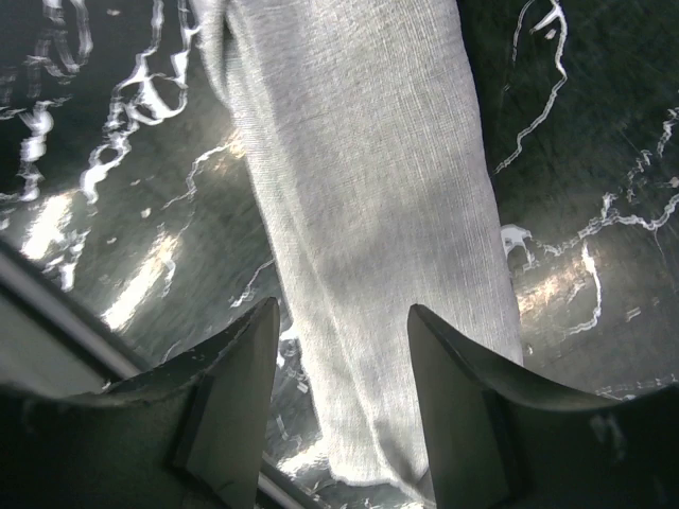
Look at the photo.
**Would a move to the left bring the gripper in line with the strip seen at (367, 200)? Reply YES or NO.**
NO.

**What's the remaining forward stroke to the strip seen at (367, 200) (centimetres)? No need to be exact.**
3 centimetres.

